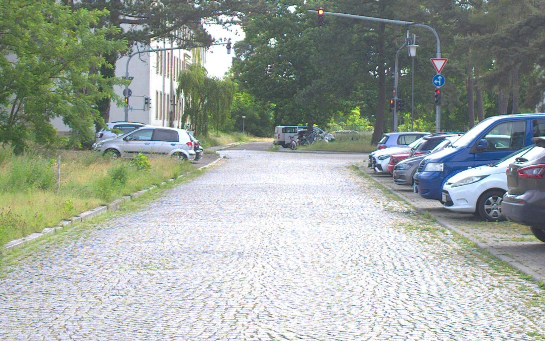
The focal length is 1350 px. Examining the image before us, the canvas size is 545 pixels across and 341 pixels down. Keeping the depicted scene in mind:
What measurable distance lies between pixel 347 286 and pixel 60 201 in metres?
12.5

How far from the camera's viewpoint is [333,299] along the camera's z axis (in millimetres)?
12465

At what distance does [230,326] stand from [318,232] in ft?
32.0

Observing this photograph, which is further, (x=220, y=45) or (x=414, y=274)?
(x=220, y=45)

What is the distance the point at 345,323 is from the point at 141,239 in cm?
862

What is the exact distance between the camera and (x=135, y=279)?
1396 centimetres

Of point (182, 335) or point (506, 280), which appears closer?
point (182, 335)

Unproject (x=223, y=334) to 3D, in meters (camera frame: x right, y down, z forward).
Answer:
(-0.37, 1.23, 10.23)

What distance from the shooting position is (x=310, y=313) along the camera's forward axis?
11.5m

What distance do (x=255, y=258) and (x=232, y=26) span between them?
51.9 m

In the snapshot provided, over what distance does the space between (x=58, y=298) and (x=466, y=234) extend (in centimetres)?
1057

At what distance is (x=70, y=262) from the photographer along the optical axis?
621 inches

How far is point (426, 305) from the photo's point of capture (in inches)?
482

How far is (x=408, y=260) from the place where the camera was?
16611mm

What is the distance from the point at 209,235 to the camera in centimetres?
1966

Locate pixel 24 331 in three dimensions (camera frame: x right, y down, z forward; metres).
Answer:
(-1.91, 1.23, 10.48)

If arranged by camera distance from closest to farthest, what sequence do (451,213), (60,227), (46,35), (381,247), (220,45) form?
1. (381,247)
2. (60,227)
3. (451,213)
4. (46,35)
5. (220,45)

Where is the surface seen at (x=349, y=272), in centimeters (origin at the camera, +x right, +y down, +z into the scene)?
(85, 112, 1494)

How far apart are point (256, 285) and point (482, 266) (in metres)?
4.33

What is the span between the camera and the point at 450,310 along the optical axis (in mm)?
11922

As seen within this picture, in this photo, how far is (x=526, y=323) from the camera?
11.5m

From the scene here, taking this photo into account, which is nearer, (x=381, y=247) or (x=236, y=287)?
(x=236, y=287)

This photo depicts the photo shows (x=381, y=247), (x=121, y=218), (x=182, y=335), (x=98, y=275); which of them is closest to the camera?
(x=182, y=335)
